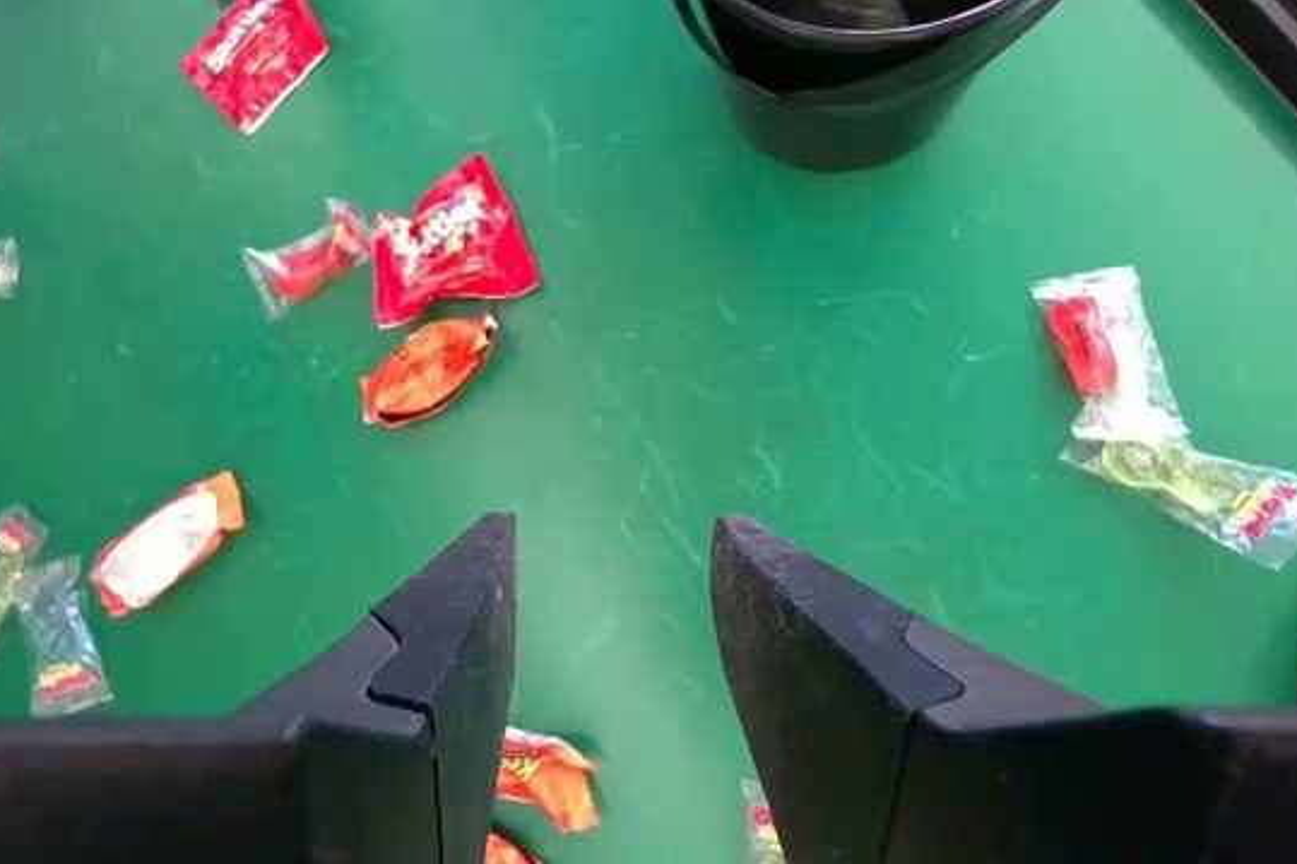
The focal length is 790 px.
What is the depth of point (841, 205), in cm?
35.7
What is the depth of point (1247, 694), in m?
0.28
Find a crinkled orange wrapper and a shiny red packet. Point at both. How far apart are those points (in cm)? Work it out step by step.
Crinkled orange wrapper: at (545, 768), depth ~ 31.4 cm
Shiny red packet: at (448, 251), depth ~ 37.9 cm
Offset in the image plane ~ 22.7 cm
Depth offset = 37.9 - 31.4 = 6.5 cm
Distance = sqrt(offset in the image plane**2 + depth offset**2) = sqrt(22.7**2 + 6.5**2) = 23.6 cm
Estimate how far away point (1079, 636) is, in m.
0.30
